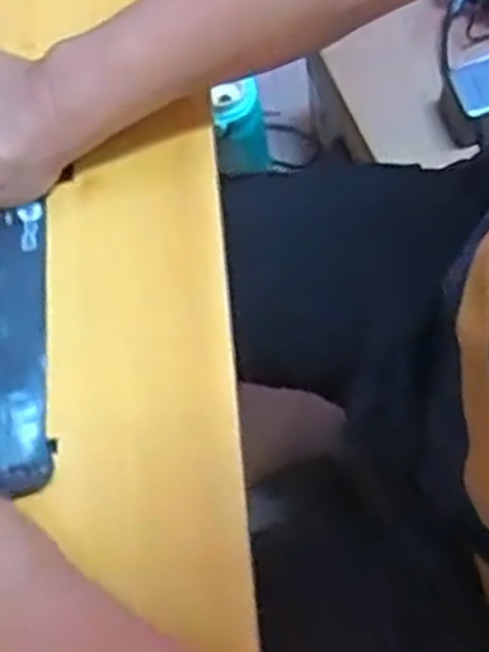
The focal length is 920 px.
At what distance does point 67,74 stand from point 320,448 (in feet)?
0.858

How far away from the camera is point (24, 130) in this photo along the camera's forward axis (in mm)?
498

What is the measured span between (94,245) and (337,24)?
19.3 centimetres

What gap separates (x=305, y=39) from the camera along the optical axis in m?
0.485

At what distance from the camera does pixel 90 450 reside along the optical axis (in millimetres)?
507

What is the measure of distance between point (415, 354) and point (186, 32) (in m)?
0.239

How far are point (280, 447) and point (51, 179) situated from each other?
0.210 metres

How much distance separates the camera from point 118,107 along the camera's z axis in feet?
1.642

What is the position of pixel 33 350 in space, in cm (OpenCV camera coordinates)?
(-11.6, 1.3, 52.1)

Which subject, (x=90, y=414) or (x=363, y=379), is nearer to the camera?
(x=90, y=414)

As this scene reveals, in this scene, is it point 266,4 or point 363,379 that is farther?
point 363,379

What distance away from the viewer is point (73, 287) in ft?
1.777

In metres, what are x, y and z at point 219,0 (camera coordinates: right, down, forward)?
(-0.013, -0.166, 0.469)

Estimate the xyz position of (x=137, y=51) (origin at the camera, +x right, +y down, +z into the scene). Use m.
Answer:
(-0.056, -0.144, 0.485)

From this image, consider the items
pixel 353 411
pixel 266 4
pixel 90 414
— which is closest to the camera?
pixel 266 4

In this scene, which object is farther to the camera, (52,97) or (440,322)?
(440,322)

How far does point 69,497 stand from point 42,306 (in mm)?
110

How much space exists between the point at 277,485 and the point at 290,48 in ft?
0.830

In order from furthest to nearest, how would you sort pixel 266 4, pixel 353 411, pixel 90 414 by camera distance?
pixel 353 411
pixel 90 414
pixel 266 4

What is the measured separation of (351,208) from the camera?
2.046 feet

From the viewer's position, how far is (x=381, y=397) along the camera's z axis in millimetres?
570

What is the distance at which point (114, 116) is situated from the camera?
50.4 centimetres

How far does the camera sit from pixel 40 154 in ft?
1.661
